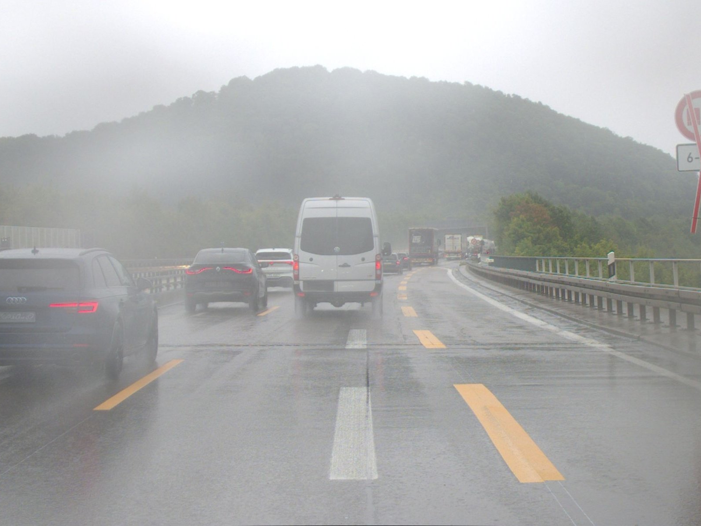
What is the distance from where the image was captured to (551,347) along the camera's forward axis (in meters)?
21.8

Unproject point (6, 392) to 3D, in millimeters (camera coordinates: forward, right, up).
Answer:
(14872, -3407, -1271)

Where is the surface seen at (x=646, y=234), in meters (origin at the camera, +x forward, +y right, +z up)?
(21.59, 4.26, 0.40)

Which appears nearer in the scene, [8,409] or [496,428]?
[496,428]

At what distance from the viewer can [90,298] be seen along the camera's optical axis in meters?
14.8

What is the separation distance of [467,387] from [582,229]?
7.30 m

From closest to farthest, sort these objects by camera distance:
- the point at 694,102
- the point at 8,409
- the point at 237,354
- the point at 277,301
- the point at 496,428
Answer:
the point at 496,428
the point at 8,409
the point at 694,102
the point at 277,301
the point at 237,354

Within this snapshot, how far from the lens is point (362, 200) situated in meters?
32.1

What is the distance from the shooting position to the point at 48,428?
12080 mm

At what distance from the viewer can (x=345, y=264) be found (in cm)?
3206

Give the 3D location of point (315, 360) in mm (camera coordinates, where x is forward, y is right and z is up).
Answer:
(32140, -744, -2084)

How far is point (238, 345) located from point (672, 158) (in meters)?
16.2

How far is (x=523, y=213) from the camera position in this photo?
22.0 meters

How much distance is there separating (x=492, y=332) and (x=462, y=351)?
1.67 ft

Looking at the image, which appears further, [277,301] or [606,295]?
[277,301]

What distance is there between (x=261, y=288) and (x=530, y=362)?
47.8 feet

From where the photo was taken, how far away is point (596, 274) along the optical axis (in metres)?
21.7

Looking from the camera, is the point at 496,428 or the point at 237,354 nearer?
the point at 496,428

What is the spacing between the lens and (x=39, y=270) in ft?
48.5

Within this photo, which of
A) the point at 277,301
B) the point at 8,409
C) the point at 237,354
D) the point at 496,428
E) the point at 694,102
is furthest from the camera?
the point at 237,354

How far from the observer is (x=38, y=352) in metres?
14.7

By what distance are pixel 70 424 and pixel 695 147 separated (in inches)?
421

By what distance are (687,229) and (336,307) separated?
39.4ft
